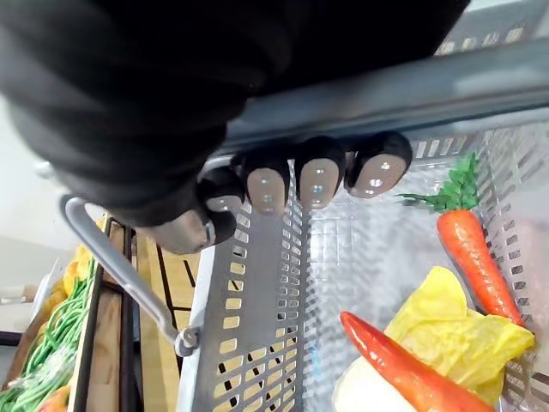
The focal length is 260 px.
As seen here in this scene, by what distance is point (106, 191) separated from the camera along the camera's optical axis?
6.7 centimetres

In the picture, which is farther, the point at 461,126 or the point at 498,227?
the point at 498,227

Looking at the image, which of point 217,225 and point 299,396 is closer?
point 217,225

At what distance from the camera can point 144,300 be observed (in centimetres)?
14.2

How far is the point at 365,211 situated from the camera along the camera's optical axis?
317mm

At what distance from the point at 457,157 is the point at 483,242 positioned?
0.313 ft

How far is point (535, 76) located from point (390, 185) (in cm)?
4.7

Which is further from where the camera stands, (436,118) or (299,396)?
(299,396)

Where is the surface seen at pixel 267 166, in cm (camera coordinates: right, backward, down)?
(0.0, -8.5, -1.6)

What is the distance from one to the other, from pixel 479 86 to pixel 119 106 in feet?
0.292

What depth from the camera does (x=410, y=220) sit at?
1.010 feet

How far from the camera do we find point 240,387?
0.197m

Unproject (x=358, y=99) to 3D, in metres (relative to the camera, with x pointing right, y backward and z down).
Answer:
(0.028, -0.080, -0.036)

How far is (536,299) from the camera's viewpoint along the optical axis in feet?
0.598

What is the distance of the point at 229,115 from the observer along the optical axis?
67 mm

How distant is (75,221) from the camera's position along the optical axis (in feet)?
0.393

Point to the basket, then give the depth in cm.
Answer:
(256, 336), 23.6 cm

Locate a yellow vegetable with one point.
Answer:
(455,330)

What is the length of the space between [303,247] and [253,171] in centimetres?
25.8
